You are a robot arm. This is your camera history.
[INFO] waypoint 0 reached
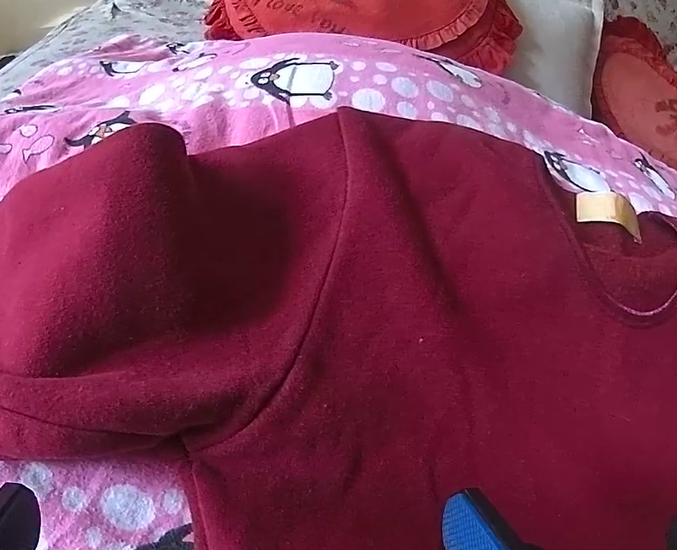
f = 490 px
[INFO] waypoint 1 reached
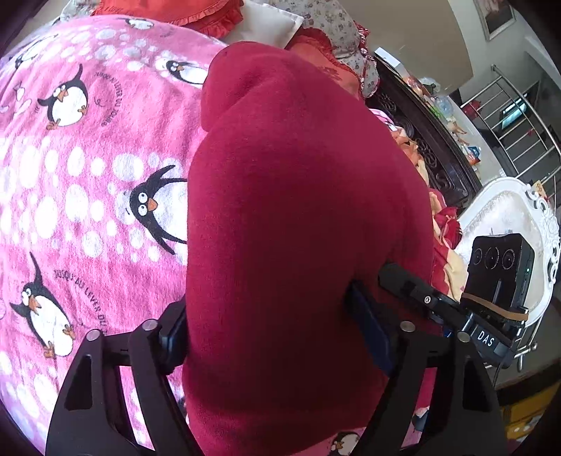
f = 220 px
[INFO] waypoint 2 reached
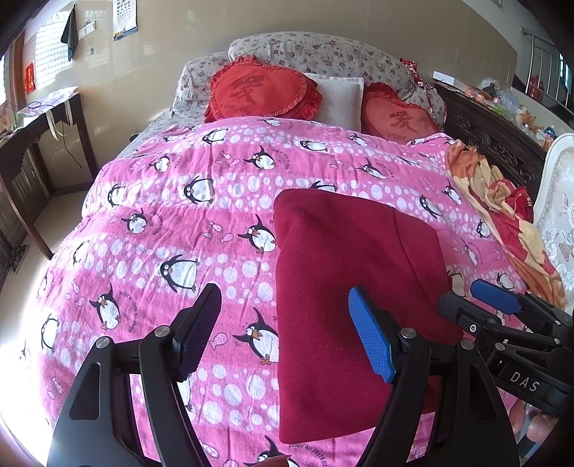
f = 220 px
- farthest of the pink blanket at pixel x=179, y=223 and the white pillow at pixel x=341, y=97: The white pillow
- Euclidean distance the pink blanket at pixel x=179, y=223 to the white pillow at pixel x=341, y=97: 30.2 in
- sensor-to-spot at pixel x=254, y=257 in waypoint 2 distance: 11.2 in
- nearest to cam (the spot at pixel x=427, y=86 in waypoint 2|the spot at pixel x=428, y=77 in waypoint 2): The spot at pixel x=427, y=86 in waypoint 2
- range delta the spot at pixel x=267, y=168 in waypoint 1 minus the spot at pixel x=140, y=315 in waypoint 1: -0.8 in
